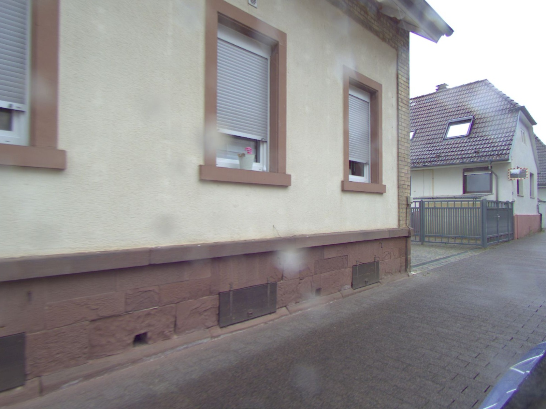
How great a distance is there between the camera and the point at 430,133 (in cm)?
2002

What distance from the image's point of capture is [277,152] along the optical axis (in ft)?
15.1

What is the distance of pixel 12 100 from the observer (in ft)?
8.43

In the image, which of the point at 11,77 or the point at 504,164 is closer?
the point at 11,77

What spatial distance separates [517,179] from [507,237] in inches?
128

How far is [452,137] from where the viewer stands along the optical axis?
18.8 m

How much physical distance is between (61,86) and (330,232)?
3998 mm

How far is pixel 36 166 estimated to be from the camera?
2578mm

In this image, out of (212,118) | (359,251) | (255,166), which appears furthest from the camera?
(359,251)

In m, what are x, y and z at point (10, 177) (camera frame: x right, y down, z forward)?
(-2.02, -0.20, 2.47)

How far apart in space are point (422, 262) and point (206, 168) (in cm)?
712

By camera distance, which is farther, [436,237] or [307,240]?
[436,237]

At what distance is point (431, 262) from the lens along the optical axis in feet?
29.3

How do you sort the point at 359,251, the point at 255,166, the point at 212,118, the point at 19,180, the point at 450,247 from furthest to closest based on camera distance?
the point at 450,247 → the point at 359,251 → the point at 255,166 → the point at 212,118 → the point at 19,180

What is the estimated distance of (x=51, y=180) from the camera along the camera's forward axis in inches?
105

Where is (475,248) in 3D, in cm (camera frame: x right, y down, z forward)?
(693, 147, 1218)

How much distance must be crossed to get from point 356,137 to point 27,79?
5101mm

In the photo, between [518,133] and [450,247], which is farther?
[518,133]

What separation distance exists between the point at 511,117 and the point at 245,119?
58.7ft

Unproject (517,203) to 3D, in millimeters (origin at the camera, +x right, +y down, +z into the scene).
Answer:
(11114, -60, 16314)

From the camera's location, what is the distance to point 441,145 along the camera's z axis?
1870 centimetres

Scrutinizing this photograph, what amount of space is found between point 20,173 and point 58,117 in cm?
52

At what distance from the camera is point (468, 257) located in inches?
393
